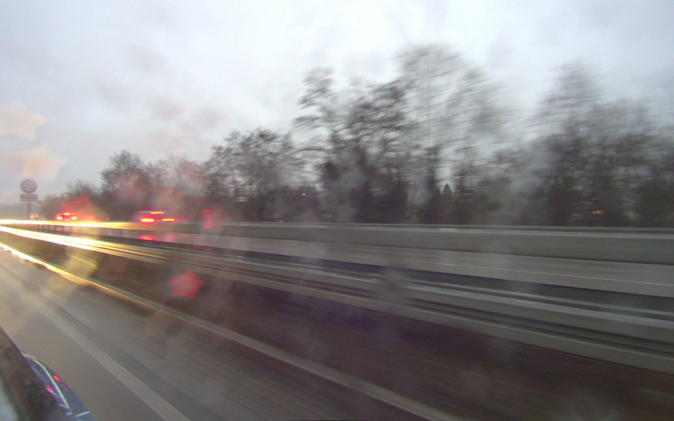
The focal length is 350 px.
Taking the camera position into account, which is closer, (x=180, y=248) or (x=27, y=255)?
(x=180, y=248)

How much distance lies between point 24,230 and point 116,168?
45435 mm

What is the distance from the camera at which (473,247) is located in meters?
3.10

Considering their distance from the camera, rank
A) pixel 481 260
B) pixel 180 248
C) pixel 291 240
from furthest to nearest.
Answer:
pixel 180 248
pixel 291 240
pixel 481 260

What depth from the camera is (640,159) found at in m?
14.5

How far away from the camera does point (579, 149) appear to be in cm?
1593

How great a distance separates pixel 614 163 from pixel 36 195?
29.4 meters

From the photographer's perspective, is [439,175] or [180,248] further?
[439,175]

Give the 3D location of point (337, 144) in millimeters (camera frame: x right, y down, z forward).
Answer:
(438, -5084, 28078)

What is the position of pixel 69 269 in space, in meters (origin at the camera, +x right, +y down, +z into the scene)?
(-6.93, 1.55, 9.25)

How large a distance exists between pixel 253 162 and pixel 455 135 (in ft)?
55.8

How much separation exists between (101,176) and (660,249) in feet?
235

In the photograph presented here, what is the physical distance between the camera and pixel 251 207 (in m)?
32.7

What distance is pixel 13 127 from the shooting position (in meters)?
19.0

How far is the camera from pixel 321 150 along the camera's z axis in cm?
2850

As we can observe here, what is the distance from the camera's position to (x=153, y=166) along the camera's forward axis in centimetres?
5411

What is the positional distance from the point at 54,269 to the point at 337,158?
21.0 meters

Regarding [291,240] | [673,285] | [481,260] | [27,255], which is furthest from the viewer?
[27,255]

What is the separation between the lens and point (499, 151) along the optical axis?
22.2 m

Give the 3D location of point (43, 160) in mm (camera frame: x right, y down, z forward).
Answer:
(-16360, -2704, 19853)

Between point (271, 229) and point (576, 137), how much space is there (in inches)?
916

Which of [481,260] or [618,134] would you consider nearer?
[481,260]

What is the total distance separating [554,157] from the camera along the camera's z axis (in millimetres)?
16624
